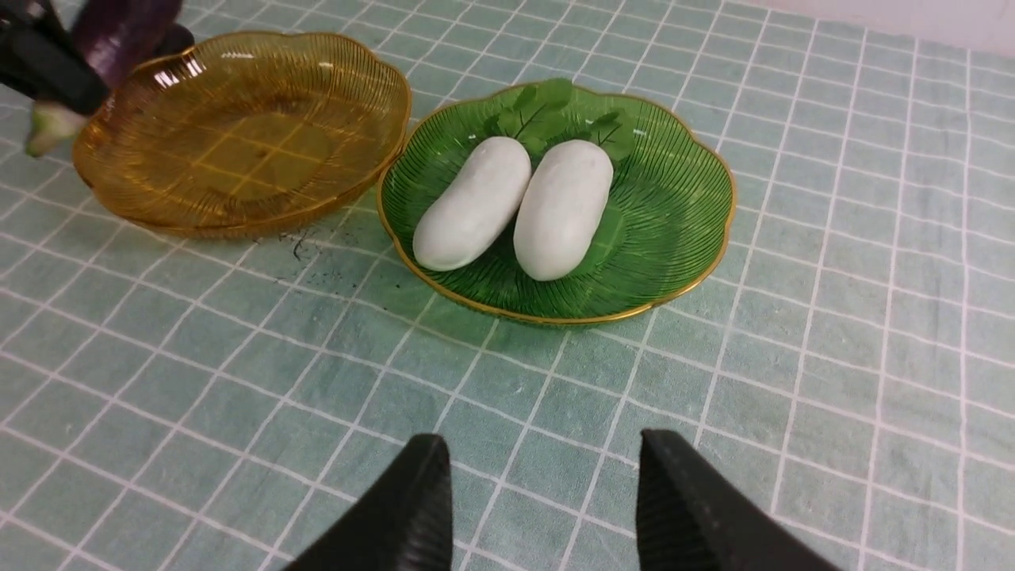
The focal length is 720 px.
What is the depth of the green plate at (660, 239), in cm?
52.2
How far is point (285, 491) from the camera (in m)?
0.403
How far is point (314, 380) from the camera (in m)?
0.451
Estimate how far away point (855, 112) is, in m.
0.644
